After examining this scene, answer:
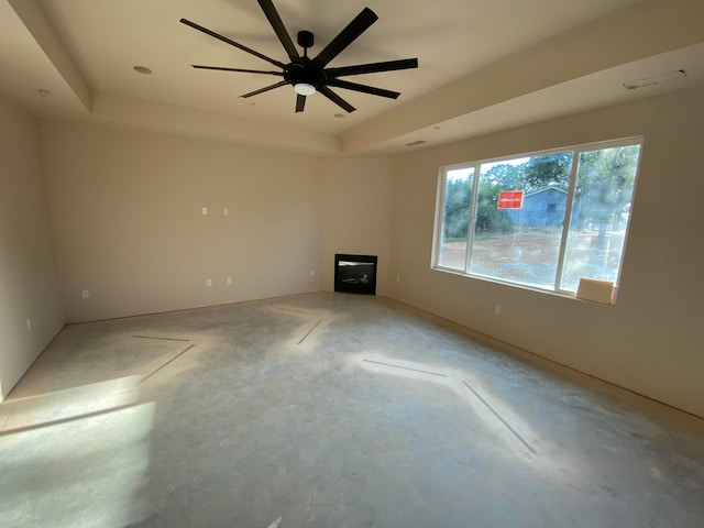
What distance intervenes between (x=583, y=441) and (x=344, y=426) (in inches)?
67.6

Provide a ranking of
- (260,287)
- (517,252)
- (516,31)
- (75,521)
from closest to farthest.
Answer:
1. (75,521)
2. (516,31)
3. (517,252)
4. (260,287)

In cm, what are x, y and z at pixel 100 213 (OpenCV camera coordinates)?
(-349, -69, 413)

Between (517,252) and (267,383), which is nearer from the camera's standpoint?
(267,383)

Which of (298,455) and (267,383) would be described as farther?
(267,383)

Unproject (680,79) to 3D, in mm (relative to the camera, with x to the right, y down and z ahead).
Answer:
(2475, -1389, 2244)

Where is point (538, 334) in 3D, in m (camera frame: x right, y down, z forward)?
(2.17, 0.83, 3.46)

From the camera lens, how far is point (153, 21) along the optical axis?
2.23m

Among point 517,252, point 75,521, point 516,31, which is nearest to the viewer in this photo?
point 75,521

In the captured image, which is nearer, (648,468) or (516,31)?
(648,468)

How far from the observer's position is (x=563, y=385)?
2.85m

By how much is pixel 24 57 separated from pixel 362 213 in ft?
14.8

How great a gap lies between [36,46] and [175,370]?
9.00 feet

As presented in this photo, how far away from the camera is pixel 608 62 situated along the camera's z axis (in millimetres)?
2090

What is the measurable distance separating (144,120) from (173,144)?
2.15ft

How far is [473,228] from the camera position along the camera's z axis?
4.33 metres

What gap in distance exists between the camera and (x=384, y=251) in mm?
5844

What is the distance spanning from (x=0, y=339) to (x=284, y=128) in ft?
13.3

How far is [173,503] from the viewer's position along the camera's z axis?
62.8 inches

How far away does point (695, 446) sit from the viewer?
212 cm

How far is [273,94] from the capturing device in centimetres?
349

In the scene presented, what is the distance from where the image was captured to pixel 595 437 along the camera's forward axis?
2.18m

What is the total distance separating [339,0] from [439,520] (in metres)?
3.17
